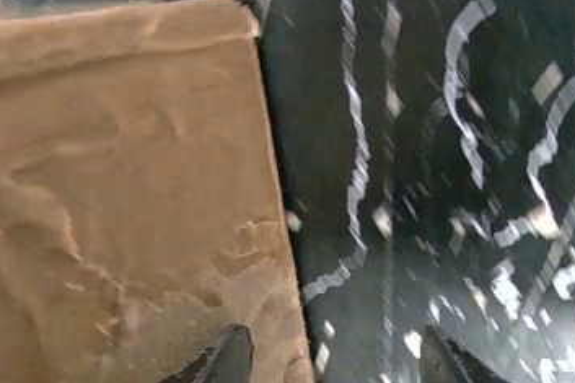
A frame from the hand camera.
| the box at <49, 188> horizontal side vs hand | left |
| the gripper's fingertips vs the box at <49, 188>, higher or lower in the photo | lower |
